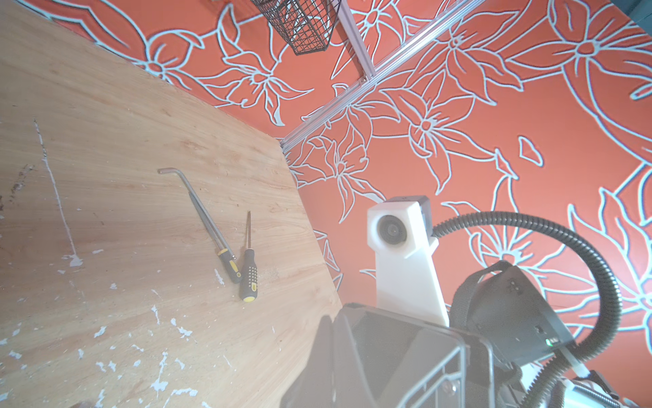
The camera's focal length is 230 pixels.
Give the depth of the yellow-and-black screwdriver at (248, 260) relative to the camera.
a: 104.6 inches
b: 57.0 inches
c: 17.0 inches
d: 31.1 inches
c
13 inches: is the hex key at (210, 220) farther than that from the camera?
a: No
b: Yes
b
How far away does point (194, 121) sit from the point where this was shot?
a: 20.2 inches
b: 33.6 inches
a
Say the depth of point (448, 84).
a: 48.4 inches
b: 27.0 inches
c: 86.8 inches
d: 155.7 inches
b
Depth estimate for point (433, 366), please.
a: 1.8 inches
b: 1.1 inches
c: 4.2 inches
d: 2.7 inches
c
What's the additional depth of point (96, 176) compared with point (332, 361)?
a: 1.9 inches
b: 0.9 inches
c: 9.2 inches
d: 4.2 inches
c
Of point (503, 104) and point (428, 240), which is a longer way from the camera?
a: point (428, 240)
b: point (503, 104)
b
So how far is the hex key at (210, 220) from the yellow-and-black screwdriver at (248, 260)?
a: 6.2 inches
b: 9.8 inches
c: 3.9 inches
c
